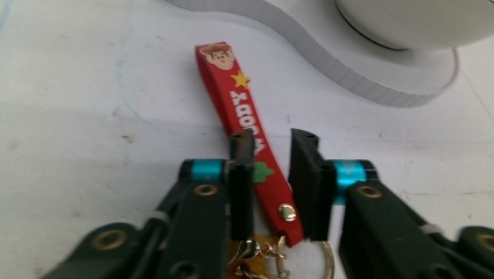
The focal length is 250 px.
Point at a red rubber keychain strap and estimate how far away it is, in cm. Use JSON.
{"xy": [225, 79], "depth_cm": 10.8}
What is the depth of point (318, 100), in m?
0.161
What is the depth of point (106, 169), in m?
0.106
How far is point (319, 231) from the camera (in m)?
0.080
